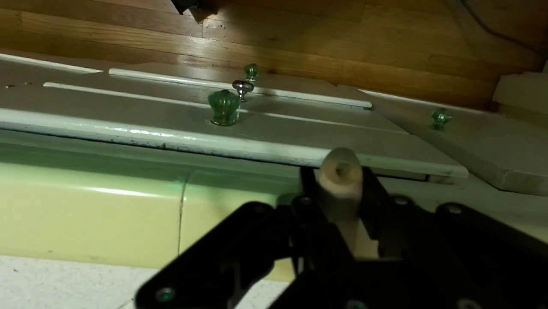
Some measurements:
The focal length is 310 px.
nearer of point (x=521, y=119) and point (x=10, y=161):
Point (x=10, y=161)
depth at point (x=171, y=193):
17 cm
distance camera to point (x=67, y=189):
16 cm
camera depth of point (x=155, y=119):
29 cm
